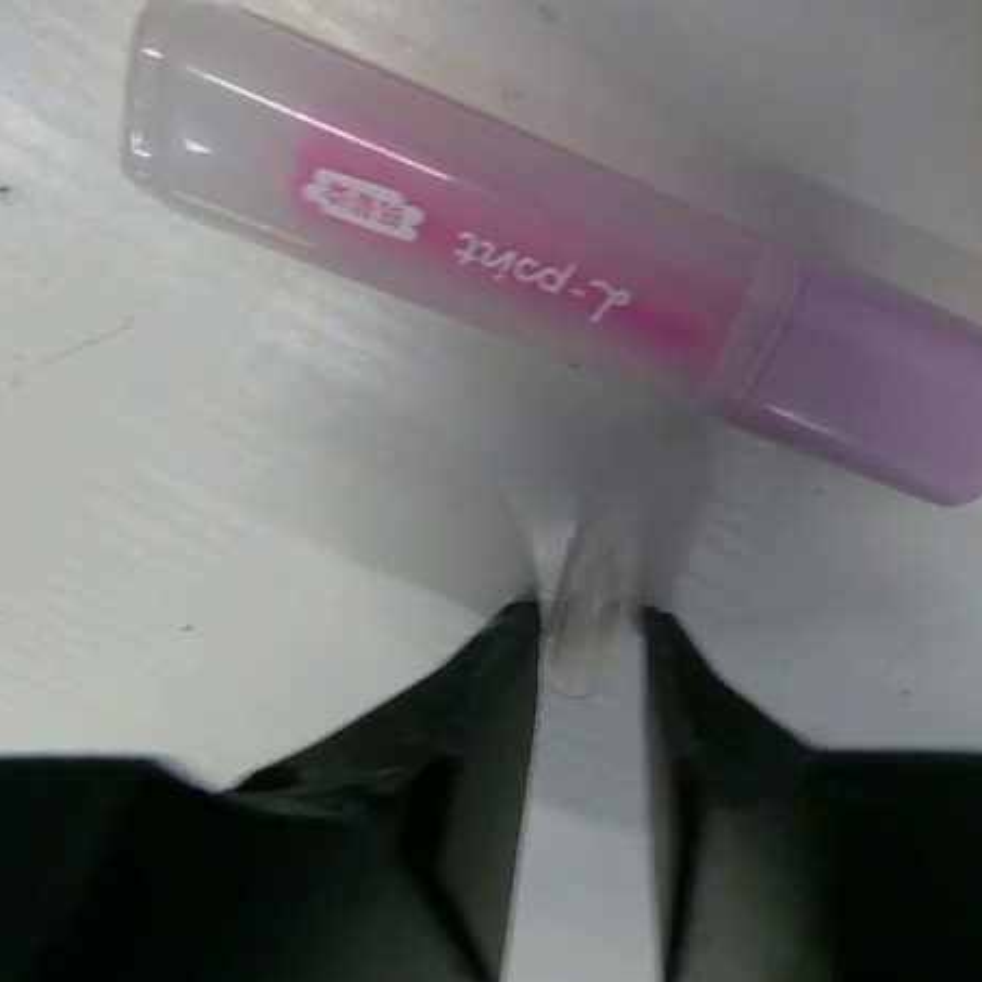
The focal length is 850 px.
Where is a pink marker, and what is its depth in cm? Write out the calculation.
Pixel: (261, 131)
Edges: (536, 340), (609, 171)
Size in pixels = sqrt((609 - 536)^2 + (340 - 171)^2) = 184 px
Actual size: about 2.2 cm
Depth = focal length * actual size / size in pixels = 850 * 2.2 / 184 = 10.2 cm
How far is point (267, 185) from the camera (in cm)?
9.5
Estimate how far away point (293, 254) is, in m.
0.102
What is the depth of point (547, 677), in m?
0.158
